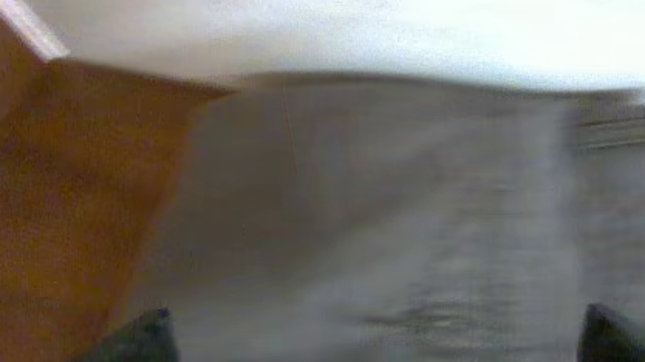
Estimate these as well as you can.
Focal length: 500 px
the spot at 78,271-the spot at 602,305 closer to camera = spot at 602,305
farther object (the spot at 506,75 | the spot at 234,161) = spot at 234,161
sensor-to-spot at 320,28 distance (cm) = 27
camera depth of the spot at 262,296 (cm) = 25
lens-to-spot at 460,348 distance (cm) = 23
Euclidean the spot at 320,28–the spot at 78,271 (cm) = 20
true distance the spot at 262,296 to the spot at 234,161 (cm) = 9
